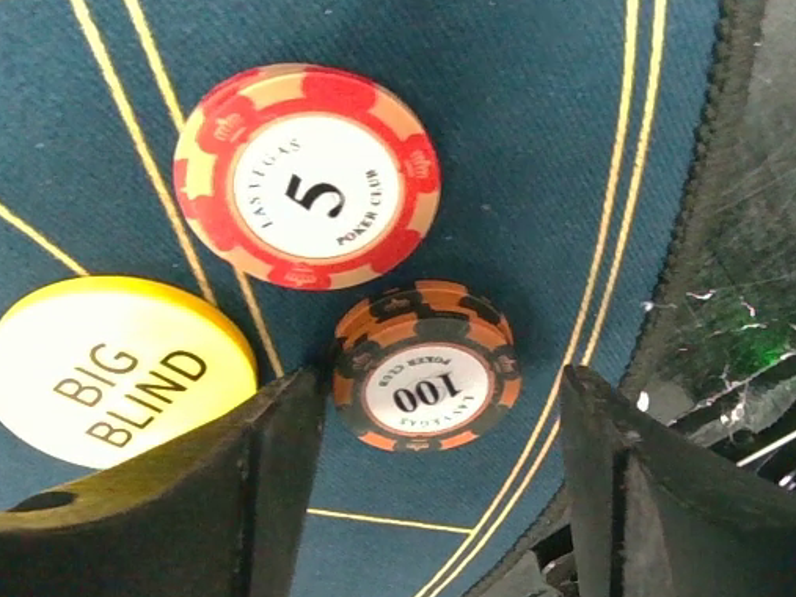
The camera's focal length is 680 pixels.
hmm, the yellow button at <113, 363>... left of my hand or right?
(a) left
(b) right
(a) left
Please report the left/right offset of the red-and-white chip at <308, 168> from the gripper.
Left 0.018 m
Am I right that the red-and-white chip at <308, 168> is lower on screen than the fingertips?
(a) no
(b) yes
(a) no
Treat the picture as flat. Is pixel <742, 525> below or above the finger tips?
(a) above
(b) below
(b) below
